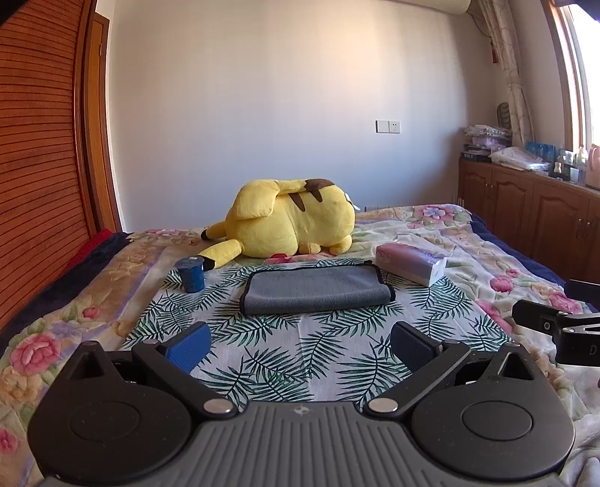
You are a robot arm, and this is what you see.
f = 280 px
- Depth reading at pixel (333, 247)? Answer in a sentence.
- I'd estimate 0.83 m.
- Is distance camera to pixel (171, 144) smaller than 0.7 m?
- no
- Tell me by how much pixel (438, 174) is farther from the camera than pixel (416, 272). Answer in a sentence.
- Depth difference is 1.20 m.
- distance pixel (333, 247) and pixel (466, 154)
Tell me briefly.
- Approximately 1.53 m.
- What's the range from the camera to pixel (158, 159)? Tell me briefly.
- Depth: 1.60 m.
- How far away does pixel (109, 106) sit from the point where this was shot? Tell me briefly.
- 1.39 m, roughly.
- Distance of pixel (466, 154) from the lens? Answer in a sentence.
- It's about 1.65 m away.
